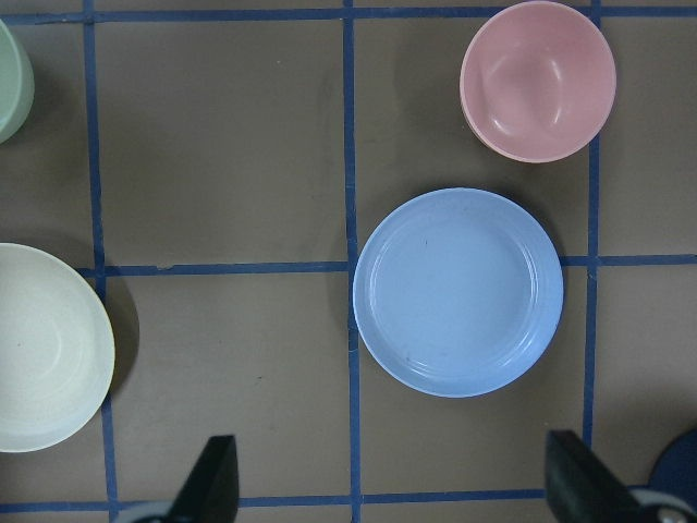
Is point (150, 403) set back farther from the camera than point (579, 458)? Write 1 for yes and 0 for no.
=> 1
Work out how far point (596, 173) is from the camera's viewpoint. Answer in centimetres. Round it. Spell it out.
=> fifty centimetres
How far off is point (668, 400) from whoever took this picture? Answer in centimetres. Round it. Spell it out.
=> fifty-two centimetres
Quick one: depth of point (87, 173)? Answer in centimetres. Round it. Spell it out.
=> forty-eight centimetres
